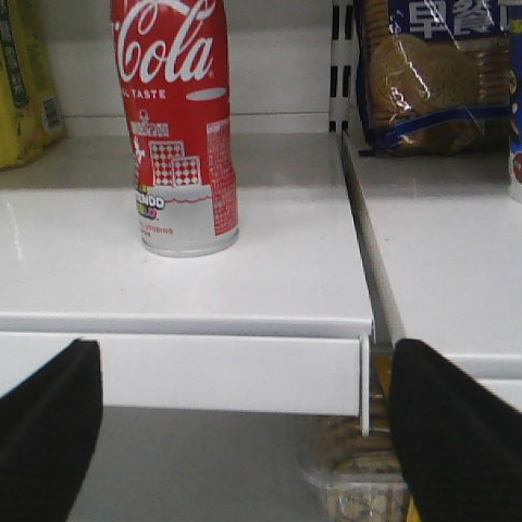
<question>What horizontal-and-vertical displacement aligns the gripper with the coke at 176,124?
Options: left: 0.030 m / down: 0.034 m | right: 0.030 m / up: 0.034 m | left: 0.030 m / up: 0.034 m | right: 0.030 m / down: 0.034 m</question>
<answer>left: 0.030 m / up: 0.034 m</answer>
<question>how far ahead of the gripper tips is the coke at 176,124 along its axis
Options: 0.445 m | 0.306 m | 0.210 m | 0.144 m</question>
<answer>0.144 m</answer>
